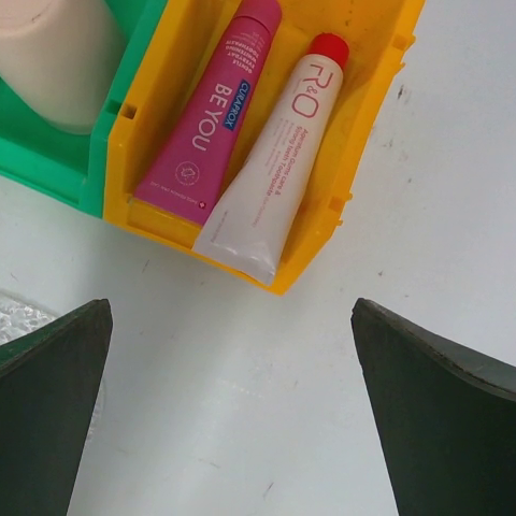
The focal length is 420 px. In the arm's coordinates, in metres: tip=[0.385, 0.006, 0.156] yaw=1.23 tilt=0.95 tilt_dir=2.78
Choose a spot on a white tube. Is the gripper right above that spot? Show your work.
White tube: pixel (244, 235)
Going straight down, the gripper lands at: (226, 296)
Offset right in the picture ≈ 0.010 m
Offset up in the picture ≈ 0.035 m
Picture right, in the arm's axes = (cos(yaw), sin(yaw)) = (cos(1.23), sin(1.23)) = (0.334, 0.942)
Picture up, in the arm's axes = (-sin(yaw), cos(yaw)) = (-0.942, 0.334)
Move = offset right * picture right + offset up * picture up = 0.010 * (0.334, 0.942) + 0.035 * (-0.942, 0.334) = (-0.030, 0.021) m
New position = tip + move = (0.385, 0.006) + (-0.030, 0.021) = (0.355, 0.027) m
Length of the move = sqrt((-0.030)^2 + 0.021^2) = 0.037 m
Lined up (within 0.02 m)? 0.037 >= 0.02, so no
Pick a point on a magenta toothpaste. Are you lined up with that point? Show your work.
Magenta toothpaste: pixel (182, 183)
Going straight down, the gripper lands at: (226, 296)
Offset right in the picture ≈ -0.025 m
Offset up in the picture ≈ 0.065 m
Picture right, in the arm's axes = (cos(yaw), sin(yaw)) = (cos(1.23), sin(1.23)) = (0.334, 0.942)
Picture up, in the arm's axes = (-sin(yaw), cos(yaw)) = (-0.942, 0.334)
Move = offset right * picture right + offset up * picture up = -0.025 * (0.334, 0.942) + 0.065 * (-0.942, 0.334) = (-0.070, -0.002) m
New position = tip + move = (0.385, 0.006) + (-0.070, -0.002) = (0.315, 0.004) m
Length of the move = sqrt((-0.070)^2 + (-0.002)^2) = 0.070 m
Lined up (within 0.02 m)? 0.070 >= 0.02, so no
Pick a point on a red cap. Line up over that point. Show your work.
Red cap: pixel (330, 45)
Going straight down, the gripper lands at: (226, 296)
Offset right in the picture ≈ 0.065 m
Offset up in the picture ≈ 0.156 m
Picture right, in the arm's axes = (cos(yaw), sin(yaw)) = (cos(1.23), sin(1.23)) = (0.334, 0.942)
Picture up, in the arm's axes = (-sin(yaw), cos(yaw)) = (-0.942, 0.334)
Move = offset right * picture right + offset up * picture up = 0.065 * (0.334, 0.942) + 0.156 * (-0.942, 0.334) = (-0.125, 0.113) m
New position = tip + move = (0.385, 0.006) + (-0.125, 0.113) = (0.260, 0.119) m
Length of the move = sqrt((-0.125)^2 + 0.113^2) = 0.169 m
Lined up already (within 0.02 m)? 0.169 >= 0.02, so no
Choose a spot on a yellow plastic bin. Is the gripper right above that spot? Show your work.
Yellow plastic bin: pixel (377, 27)
Going straight down, the gripper lands at: (226, 296)
Offset right in the picture ≈ 0.086 m
Offset up in the picture ≈ 0.153 m
Picture right, in the arm's axes = (cos(yaw), sin(yaw)) = (cos(1.23), sin(1.23)) = (0.334, 0.942)
Picture up, in the arm's axes = (-sin(yaw), cos(yaw)) = (-0.942, 0.334)
Move = offset right * picture right + offset up * picture up = 0.086 * (0.334, 0.942) + 0.153 * (-0.942, 0.334) = (-0.115, 0.132) m
New position = tip + move = (0.385, 0.006) + (-0.115, 0.132) = (0.270, 0.138) m
Length of the move = sqrt((-0.115)^2 + 0.132^2) = 0.175 m
Lined up (within 0.02 m)? 0.175 >= 0.02, so no
